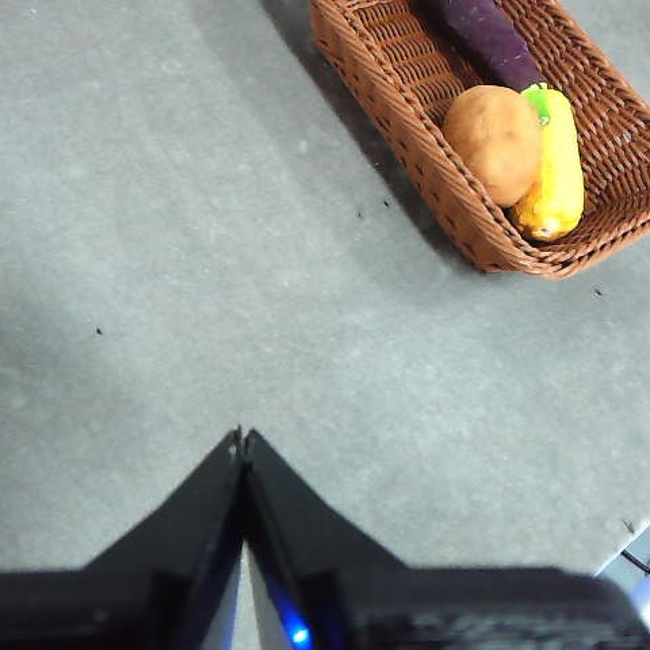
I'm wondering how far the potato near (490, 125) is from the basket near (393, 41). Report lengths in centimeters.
13.3 cm
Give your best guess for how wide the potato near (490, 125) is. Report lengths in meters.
0.054 m
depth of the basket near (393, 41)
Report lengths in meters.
0.449 m
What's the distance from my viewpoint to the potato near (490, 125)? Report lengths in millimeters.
358 mm
